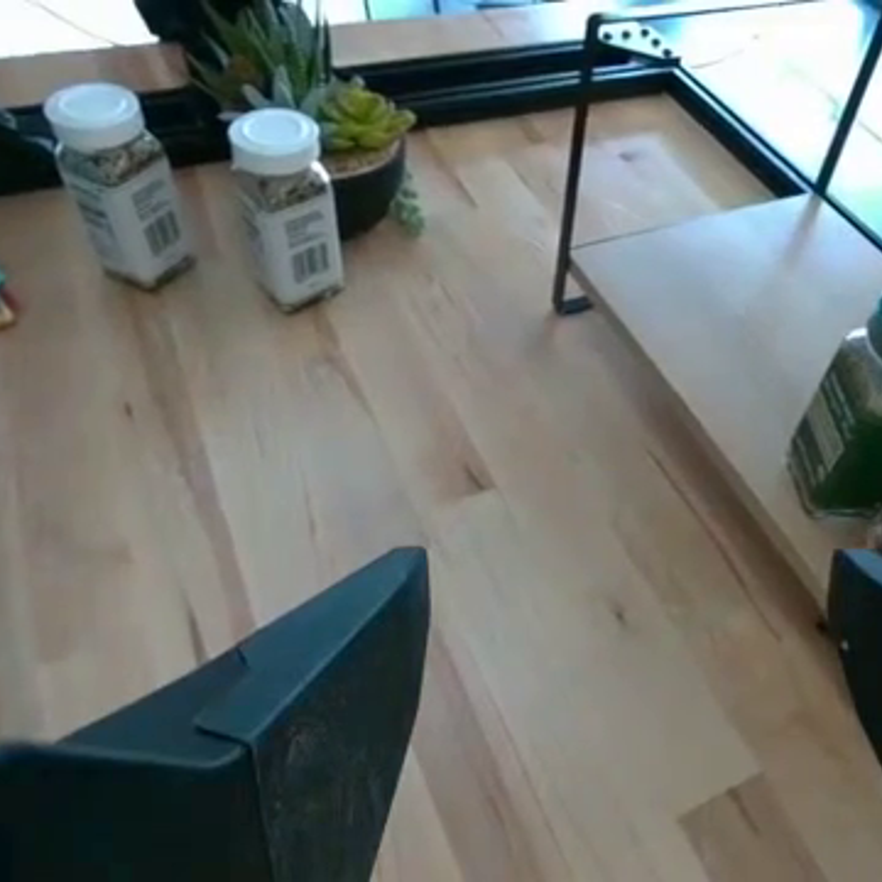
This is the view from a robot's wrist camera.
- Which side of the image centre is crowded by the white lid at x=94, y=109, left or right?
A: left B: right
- A
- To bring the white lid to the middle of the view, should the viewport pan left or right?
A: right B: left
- B
